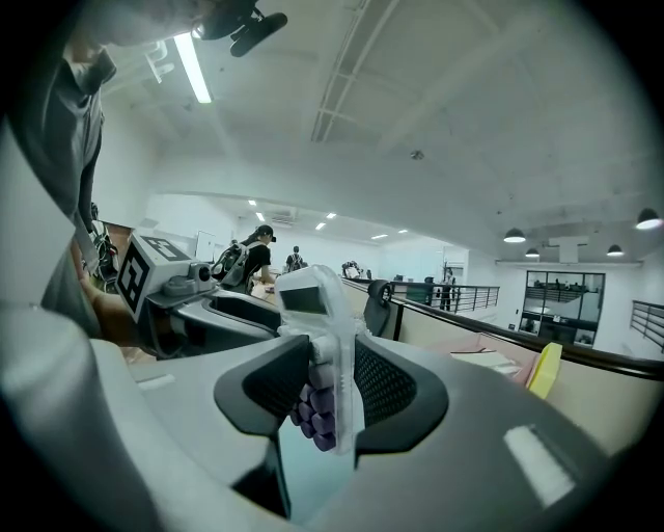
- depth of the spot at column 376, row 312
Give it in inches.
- 42 in.
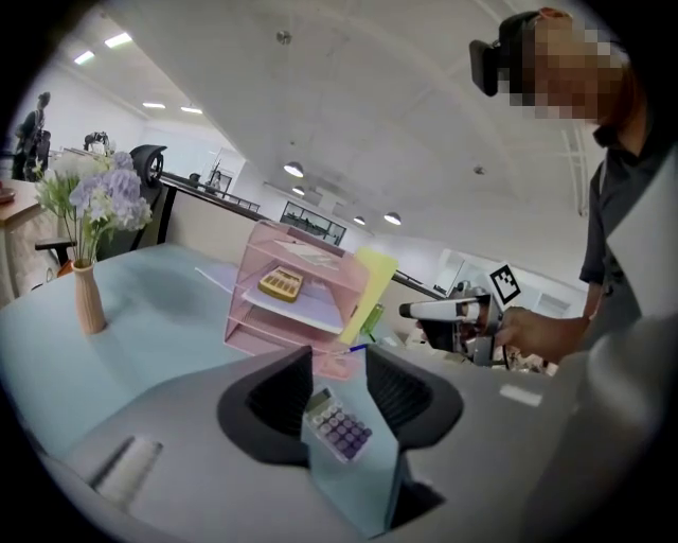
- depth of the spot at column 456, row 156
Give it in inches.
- 91 in.
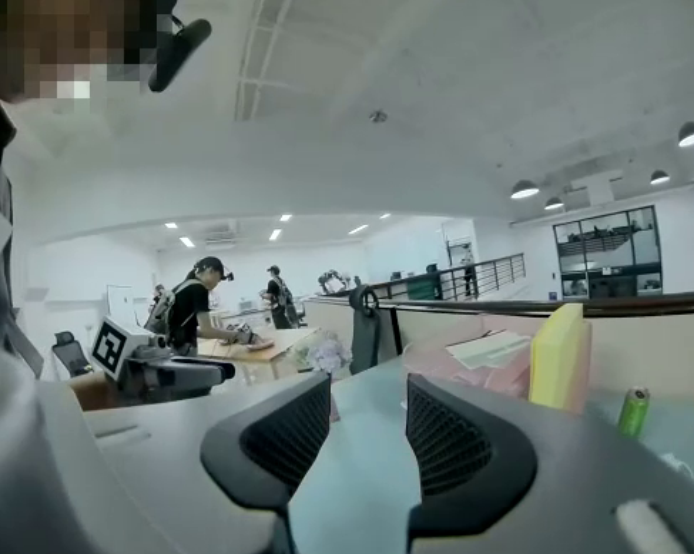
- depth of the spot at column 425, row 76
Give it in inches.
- 79 in.
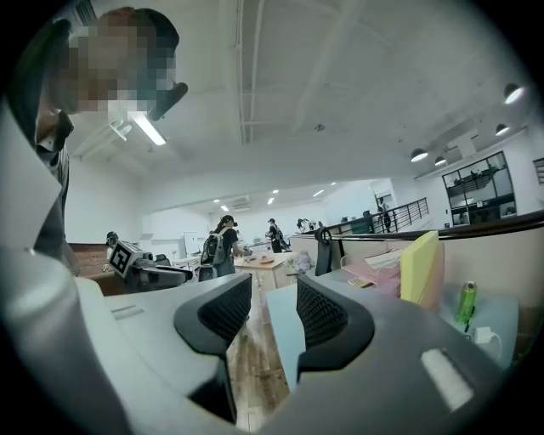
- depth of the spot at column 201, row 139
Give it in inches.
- 100 in.
